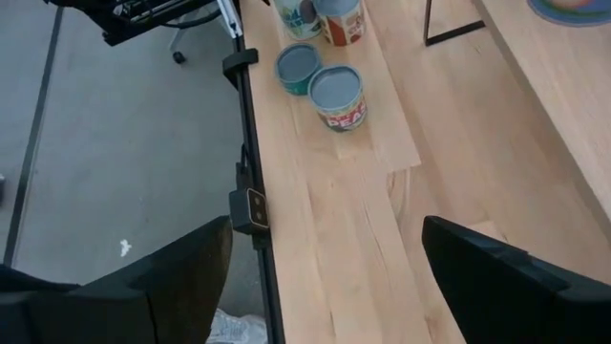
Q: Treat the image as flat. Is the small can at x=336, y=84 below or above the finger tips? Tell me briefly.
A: The small can at x=336, y=84 appears above the finger tips in the image.
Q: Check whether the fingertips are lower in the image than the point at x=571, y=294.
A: No.
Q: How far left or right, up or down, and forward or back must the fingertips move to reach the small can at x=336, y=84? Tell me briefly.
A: Approximately 1.1 inches right, 1.1 inches up and 11.1 inches forward.
